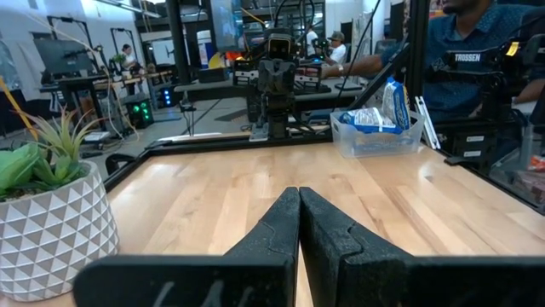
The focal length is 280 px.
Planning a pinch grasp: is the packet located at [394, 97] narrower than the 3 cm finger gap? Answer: no
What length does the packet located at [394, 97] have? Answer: It's about 11.4 cm long.
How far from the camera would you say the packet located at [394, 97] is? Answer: The depth is 61.6 cm.
